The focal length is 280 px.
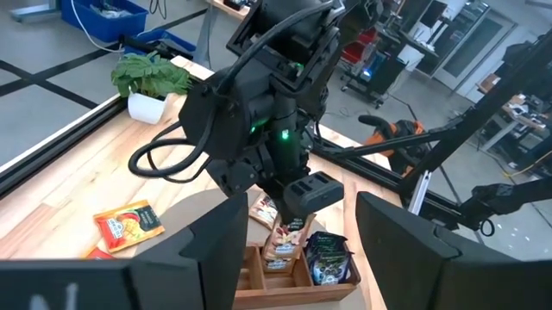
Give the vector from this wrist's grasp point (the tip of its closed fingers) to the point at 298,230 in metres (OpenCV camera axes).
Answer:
(0.019, 0.082, 0.278)

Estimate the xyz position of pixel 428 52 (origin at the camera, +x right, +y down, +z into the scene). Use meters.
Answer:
(1.917, -1.339, 3.540)

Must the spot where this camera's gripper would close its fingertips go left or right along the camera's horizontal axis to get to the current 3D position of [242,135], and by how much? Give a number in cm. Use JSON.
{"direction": "left", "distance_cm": 3.9}

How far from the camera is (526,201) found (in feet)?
2.416

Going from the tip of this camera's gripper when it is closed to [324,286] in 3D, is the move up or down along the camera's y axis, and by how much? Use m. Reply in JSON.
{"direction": "down", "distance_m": 0.173}

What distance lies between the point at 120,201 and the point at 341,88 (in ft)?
12.270

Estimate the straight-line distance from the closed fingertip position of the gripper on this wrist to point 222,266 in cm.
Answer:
4.5

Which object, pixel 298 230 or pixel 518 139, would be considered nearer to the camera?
pixel 298 230

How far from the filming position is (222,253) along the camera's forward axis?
0.240ft

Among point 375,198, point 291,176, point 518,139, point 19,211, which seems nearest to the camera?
point 375,198

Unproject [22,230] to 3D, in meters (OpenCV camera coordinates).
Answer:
(-0.316, 0.090, 0.342)

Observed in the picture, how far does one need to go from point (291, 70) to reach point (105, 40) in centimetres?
252.1

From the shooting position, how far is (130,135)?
0.528 meters

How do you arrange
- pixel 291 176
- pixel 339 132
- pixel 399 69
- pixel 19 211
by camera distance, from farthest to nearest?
pixel 399 69
pixel 339 132
pixel 19 211
pixel 291 176

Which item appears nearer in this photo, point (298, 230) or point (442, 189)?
point (298, 230)

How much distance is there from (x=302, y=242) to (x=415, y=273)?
35.9 centimetres

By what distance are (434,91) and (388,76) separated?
1.809m

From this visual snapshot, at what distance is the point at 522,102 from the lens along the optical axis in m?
4.342

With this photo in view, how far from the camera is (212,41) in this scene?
3174 millimetres

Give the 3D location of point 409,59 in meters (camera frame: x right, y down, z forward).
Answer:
(1.734, -1.295, 3.672)

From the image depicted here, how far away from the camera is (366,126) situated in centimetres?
324.6

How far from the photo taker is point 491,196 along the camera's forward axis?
0.782m

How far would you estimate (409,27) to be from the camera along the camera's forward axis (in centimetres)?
361.8

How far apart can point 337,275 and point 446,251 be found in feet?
1.359

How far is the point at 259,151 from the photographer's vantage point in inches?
11.62

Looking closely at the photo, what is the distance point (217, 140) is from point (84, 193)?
30.1 cm

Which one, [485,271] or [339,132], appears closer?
[485,271]
